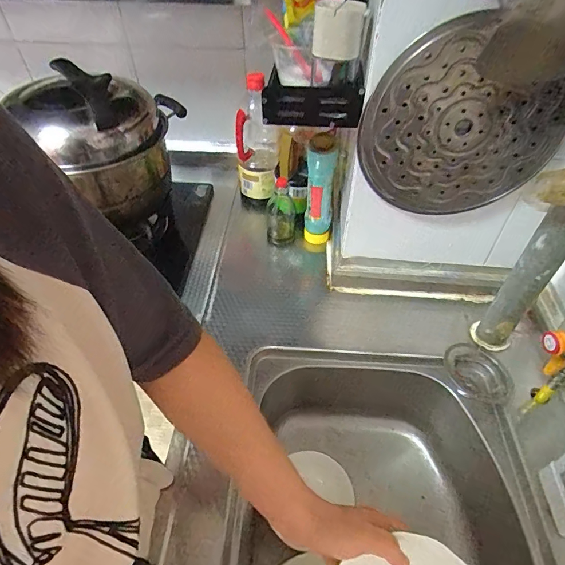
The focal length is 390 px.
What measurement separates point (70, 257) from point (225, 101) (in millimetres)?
671

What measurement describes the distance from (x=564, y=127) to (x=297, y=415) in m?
0.636

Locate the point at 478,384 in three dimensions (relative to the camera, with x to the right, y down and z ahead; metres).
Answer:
(0.317, 0.165, 0.630)

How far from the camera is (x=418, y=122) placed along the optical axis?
0.516m

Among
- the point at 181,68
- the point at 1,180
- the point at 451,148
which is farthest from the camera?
the point at 181,68

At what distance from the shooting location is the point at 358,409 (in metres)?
0.745

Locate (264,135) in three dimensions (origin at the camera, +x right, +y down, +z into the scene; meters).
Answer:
(-0.038, -0.321, 0.859)

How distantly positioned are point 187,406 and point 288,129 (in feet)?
1.841

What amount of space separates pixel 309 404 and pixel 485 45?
0.623 meters

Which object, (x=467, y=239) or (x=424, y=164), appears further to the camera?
(x=467, y=239)

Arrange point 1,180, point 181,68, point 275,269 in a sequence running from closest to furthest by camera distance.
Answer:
point 1,180
point 181,68
point 275,269

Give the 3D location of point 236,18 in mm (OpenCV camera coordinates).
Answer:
(-90, -518, 770)

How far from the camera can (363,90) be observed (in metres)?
0.519

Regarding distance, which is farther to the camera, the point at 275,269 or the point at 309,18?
the point at 275,269

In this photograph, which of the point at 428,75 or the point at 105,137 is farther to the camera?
the point at 105,137

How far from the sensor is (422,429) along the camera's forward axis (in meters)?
0.720

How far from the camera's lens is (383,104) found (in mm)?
514

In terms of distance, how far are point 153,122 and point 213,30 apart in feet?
0.834

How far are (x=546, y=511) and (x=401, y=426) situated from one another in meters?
0.260

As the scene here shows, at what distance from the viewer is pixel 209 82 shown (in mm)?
821

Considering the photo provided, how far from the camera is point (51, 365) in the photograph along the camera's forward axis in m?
0.261

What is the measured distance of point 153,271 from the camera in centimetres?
36.2

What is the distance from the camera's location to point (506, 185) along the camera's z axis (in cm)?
56.4
